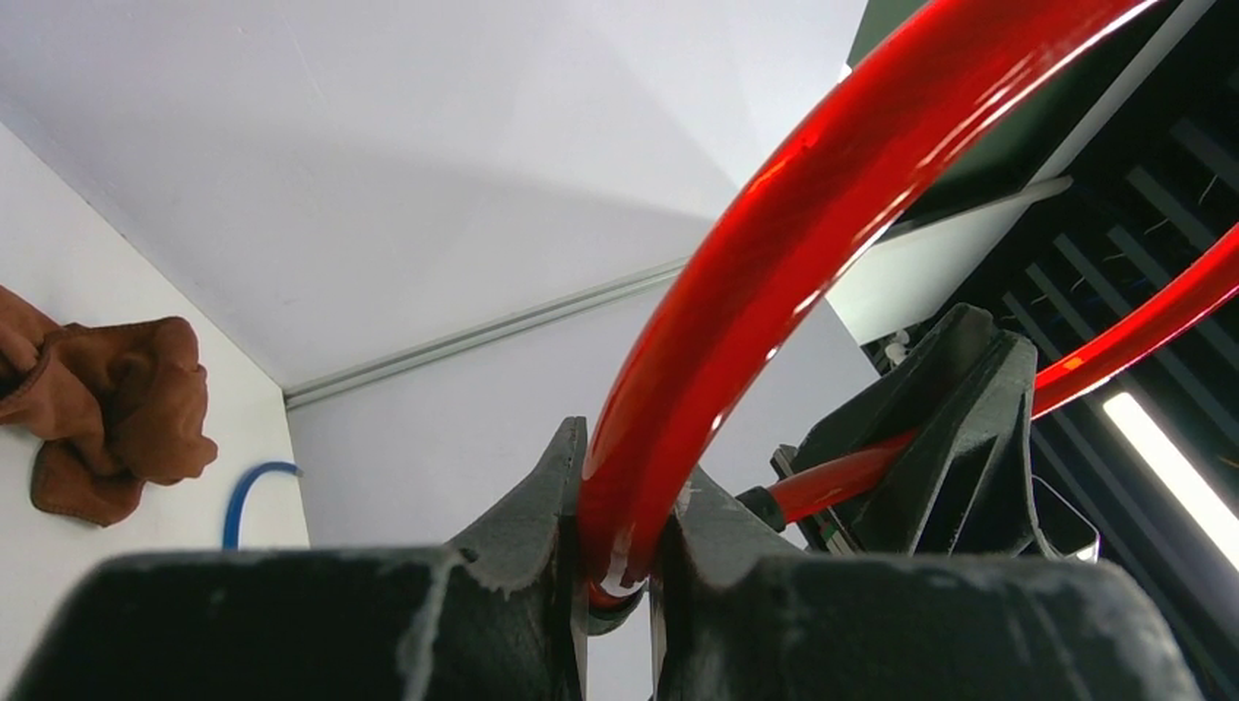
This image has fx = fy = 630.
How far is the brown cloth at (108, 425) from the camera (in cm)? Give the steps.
True span ≈ 14.9 cm
Edges: (108, 327), (108, 525)
Apparent span = 525 − 327 = 198 px
Distance = focal length × true span ÷ apparent span = 630 × 14.9 ÷ 198 = 47.4 cm
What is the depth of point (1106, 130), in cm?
168.3
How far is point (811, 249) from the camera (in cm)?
6.4
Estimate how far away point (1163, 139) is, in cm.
173.7
